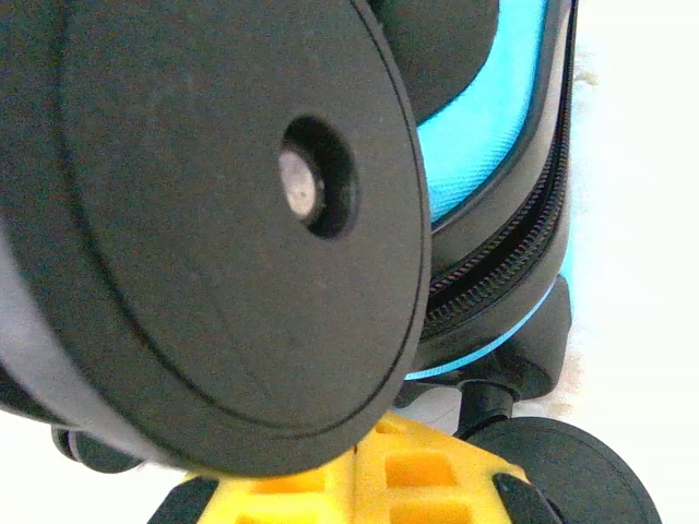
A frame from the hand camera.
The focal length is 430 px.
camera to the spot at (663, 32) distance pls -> 28.0 cm
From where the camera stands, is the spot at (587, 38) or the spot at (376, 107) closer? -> the spot at (376, 107)
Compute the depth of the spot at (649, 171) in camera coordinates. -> 21.9 cm
